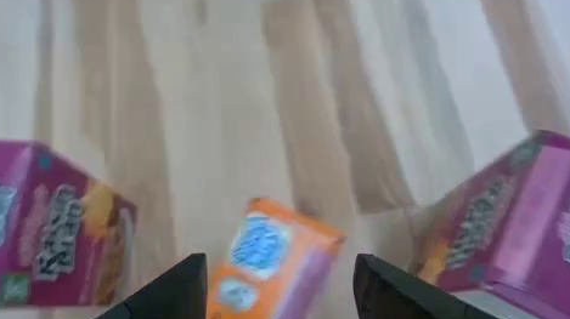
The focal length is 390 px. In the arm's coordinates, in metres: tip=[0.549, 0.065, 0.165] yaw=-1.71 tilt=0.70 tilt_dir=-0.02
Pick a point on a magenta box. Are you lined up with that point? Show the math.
Magenta box: at (525, 238)
Going straight down, the gripper lands at: (283, 286)
Offset right in the picture ~ 0.090 m
Offset up in the picture ~ 0.018 m
Picture right, in the arm's axes = (cos(yaw), sin(yaw)) = (cos(-1.71), sin(-1.71)) = (-0.139, -0.990)
Picture up, in the arm's axes = (-sin(yaw), cos(yaw)) = (0.990, -0.139)
Move = offset right * picture right + offset up * picture up = 0.090 * (-0.139, -0.990) + 0.018 * (0.990, -0.139) = (0.005, -0.092) m
Goal = tip + move = (0.549, 0.065) + (0.005, -0.092) = (0.554, -0.027) m
Distance to move = sqrt(0.005**2 + (-0.092)**2) = 0.092 m
Lined up (within 0.02 m)? 0.092 >= 0.02, so no
